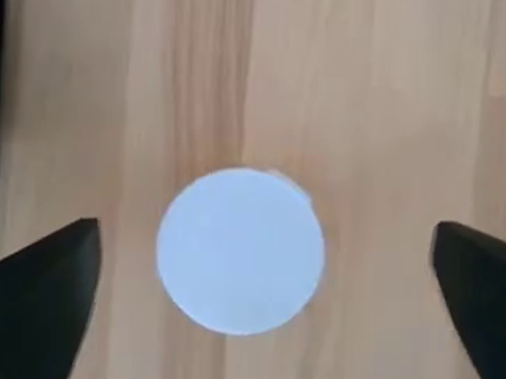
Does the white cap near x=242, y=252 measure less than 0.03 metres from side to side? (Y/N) N
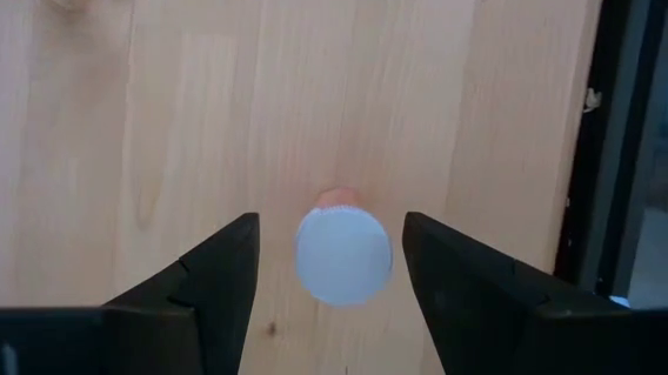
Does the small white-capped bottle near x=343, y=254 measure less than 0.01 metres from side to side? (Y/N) N
